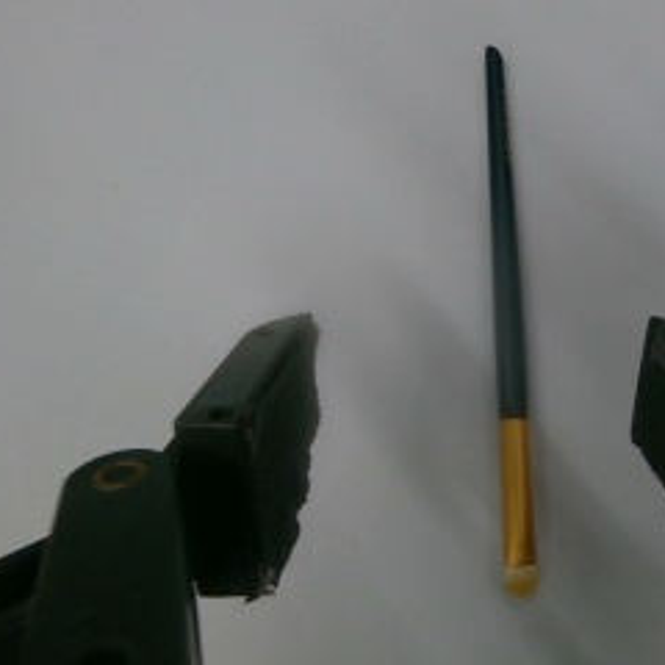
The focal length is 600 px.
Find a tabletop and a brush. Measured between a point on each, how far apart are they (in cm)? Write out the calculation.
Tabletop: at (109, 167), depth: about 18.3 cm
Brush: at (508, 320), depth: about 16.3 cm
Gap across the image: about 12.8 cm
Depth gap = 18.3 - 16.3 = 2.0 cm
Total distance = sqrt(gap across the image^2 + depth gap^2) = sqrt(12.8^2 + 2.0^2) = 13.0 cm
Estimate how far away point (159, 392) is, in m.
0.169
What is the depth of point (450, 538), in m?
0.156
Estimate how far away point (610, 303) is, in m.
0.164
